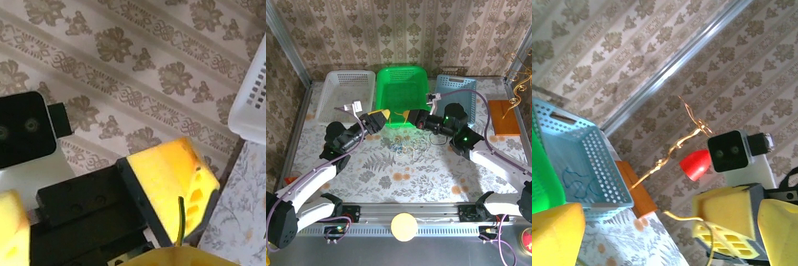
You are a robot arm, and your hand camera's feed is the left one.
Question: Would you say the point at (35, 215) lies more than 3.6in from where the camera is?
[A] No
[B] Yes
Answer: B

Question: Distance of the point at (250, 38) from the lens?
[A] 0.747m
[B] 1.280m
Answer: A

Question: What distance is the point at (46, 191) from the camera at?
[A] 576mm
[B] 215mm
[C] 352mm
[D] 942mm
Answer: B

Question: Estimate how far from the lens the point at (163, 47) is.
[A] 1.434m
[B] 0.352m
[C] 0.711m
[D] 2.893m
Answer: C

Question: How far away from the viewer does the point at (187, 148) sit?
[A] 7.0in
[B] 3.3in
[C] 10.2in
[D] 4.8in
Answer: A

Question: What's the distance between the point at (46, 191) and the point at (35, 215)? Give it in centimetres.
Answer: 1.4cm

